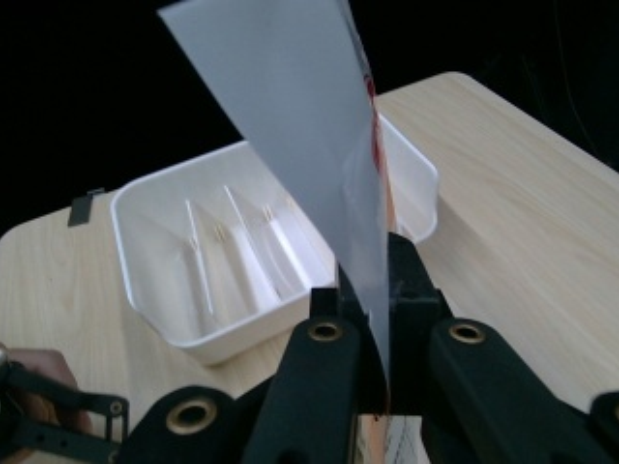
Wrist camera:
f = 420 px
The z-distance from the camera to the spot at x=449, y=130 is 488 mm.
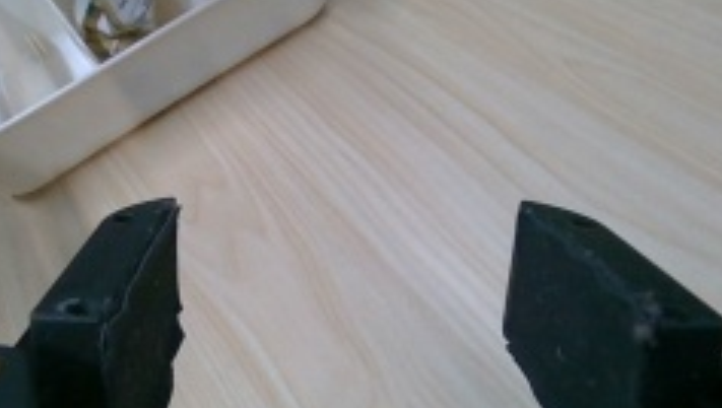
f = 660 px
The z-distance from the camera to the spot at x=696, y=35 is 312 mm.
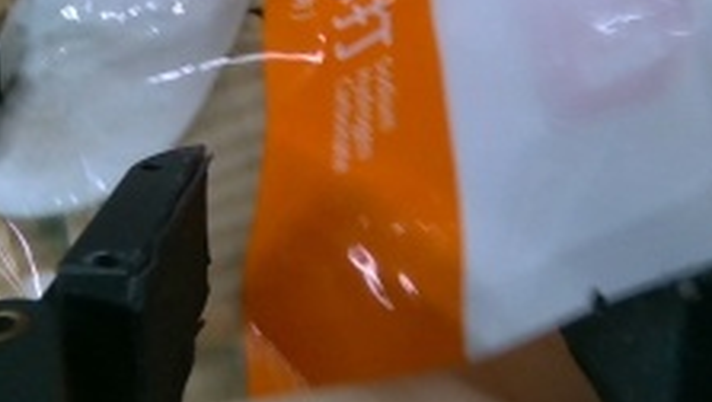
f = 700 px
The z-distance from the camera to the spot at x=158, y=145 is 124 mm.
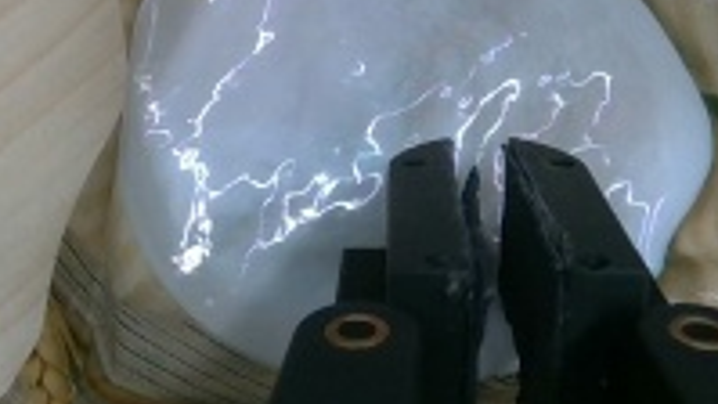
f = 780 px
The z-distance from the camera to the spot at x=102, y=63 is 156 mm.
